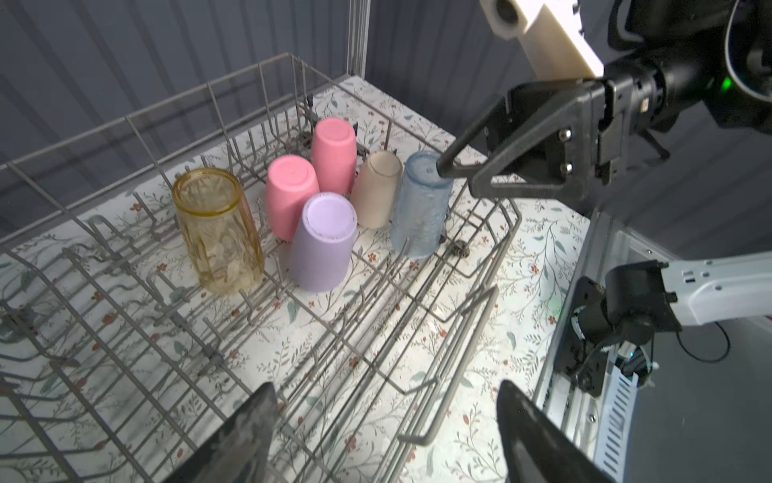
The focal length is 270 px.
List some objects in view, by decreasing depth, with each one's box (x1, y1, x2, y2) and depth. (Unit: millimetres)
1. pink cup: [311, 118, 357, 195]; 402 mm
2. beige cup: [350, 151, 403, 229]; 397 mm
3. blue glass: [390, 151, 453, 258]; 358 mm
4. pink cup: [266, 155, 320, 242]; 344 mm
5. metal dish rack: [0, 54, 521, 482]; 334 mm
6. purple cup: [289, 192, 357, 293]; 285 mm
7. yellow glass: [172, 168, 264, 295]; 276 mm

